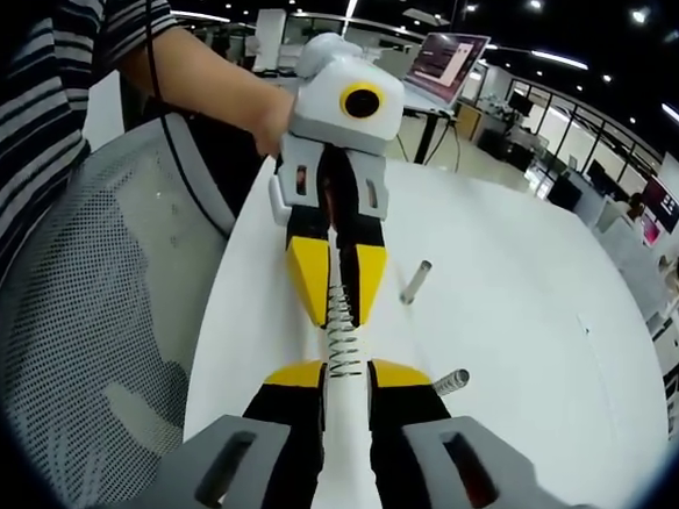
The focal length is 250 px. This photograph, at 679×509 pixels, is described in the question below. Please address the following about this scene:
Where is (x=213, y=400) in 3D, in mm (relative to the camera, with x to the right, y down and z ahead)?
(-105, 121, 159)

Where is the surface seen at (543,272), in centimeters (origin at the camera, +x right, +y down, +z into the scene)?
(39.5, 3.4, 35.6)

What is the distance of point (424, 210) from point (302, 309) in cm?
29.0

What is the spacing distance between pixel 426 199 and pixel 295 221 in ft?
1.23

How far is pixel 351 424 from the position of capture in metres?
0.17

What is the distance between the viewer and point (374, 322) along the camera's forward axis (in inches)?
9.53

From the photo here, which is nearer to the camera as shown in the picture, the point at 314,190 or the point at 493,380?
the point at 314,190

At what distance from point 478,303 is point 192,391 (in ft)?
1.09

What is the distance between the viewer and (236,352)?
0.20 metres

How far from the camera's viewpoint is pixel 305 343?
0.705ft

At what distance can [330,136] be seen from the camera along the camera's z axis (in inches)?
6.08

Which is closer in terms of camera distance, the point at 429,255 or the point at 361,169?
the point at 361,169

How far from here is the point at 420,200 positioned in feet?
1.45

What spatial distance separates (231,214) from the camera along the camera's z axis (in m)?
0.33

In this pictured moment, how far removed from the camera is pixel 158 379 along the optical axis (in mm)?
159

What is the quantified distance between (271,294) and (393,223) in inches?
8.49

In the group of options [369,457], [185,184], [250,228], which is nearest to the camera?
[369,457]

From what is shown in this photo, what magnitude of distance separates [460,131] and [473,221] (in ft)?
16.14

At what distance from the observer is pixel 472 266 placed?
0.33 metres

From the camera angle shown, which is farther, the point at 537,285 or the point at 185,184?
the point at 537,285

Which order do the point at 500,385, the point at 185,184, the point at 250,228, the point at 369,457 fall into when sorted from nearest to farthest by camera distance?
1. the point at 369,457
2. the point at 500,385
3. the point at 185,184
4. the point at 250,228

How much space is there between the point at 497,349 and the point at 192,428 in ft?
1.05

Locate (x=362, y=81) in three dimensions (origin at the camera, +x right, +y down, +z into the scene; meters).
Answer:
(0.013, -0.103, 0.121)
